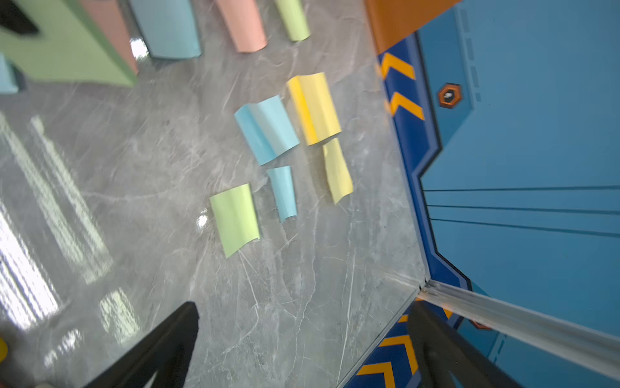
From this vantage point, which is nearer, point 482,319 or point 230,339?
point 230,339

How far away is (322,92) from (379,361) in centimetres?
55.8

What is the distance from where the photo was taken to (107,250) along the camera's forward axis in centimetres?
23.7

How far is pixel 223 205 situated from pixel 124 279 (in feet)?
0.425

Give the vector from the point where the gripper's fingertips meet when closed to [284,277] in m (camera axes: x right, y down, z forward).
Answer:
(-0.032, 0.082, 0.255)

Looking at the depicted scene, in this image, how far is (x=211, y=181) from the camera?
0.295 m

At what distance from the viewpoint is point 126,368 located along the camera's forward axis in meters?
0.062

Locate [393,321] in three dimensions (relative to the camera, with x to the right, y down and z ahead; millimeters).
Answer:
(210, 287, 505)

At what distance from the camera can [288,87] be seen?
360mm

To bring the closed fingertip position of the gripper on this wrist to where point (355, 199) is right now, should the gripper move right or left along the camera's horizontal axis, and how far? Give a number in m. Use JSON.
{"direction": "right", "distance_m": 0.104}

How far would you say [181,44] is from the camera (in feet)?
0.902

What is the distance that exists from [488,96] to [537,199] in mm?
189

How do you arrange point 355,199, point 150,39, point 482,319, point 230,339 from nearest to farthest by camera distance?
point 150,39, point 230,339, point 355,199, point 482,319

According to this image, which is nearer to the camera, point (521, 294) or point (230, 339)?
point (230, 339)

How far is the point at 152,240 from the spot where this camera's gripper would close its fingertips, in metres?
0.243

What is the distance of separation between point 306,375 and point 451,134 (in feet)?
1.665

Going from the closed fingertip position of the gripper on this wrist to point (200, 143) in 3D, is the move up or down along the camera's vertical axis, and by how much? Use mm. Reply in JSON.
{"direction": "up", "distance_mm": 107}

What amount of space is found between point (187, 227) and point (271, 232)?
0.117m

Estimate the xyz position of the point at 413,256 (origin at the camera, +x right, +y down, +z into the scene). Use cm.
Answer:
(27.2, 15.4, 53.7)

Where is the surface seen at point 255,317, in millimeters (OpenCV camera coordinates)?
(-71, 177, 323)

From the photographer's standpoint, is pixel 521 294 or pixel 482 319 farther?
pixel 482 319

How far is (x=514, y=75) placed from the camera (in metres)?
0.348

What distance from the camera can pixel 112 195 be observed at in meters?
0.240

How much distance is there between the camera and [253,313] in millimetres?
322

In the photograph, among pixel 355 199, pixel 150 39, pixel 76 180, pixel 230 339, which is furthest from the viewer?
pixel 355 199

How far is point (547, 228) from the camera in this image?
0.382m

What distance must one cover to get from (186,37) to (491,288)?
73.4cm
